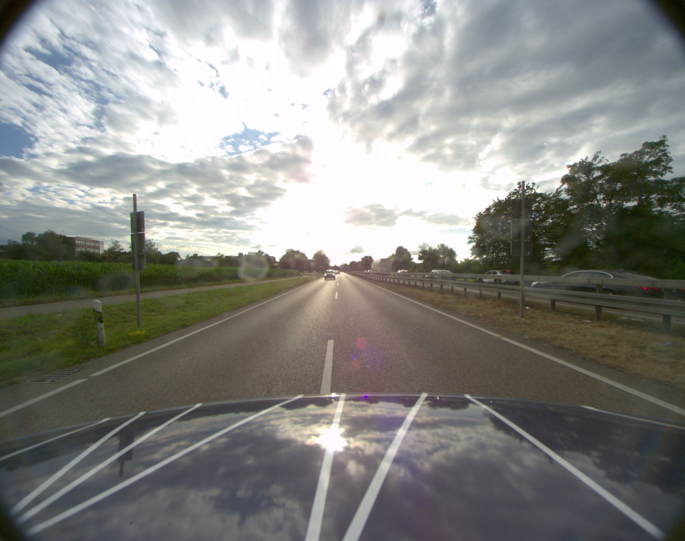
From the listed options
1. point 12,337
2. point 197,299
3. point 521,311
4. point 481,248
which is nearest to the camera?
point 12,337

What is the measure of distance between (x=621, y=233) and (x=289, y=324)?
22.3m

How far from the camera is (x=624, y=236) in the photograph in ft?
54.8

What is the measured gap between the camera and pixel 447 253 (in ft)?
144

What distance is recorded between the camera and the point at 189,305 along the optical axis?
12.5 meters

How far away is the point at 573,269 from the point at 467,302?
17.2m

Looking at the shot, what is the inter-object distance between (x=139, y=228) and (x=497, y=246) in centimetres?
3387

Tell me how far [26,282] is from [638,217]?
34458 mm

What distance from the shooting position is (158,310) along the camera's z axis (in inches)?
425

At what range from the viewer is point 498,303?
10.6m

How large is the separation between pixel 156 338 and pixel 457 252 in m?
48.0

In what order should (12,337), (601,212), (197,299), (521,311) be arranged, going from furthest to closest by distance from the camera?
(601,212), (197,299), (521,311), (12,337)

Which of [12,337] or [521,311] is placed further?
[521,311]

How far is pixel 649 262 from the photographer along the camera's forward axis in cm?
1519

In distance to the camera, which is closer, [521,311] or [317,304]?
[521,311]

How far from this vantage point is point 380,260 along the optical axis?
5286 centimetres

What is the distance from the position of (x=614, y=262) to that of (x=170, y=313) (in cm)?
2875

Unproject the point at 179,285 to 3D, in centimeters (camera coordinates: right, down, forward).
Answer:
(-1410, 107, 2058)

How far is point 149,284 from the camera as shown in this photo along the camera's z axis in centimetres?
1756

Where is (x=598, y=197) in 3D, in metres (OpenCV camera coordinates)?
(18.36, -5.42, 17.33)

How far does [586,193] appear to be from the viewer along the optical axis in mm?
16989

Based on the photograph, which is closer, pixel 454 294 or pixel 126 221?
pixel 126 221

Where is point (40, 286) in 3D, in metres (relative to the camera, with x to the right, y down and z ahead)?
(-14.80, 0.65, 11.74)
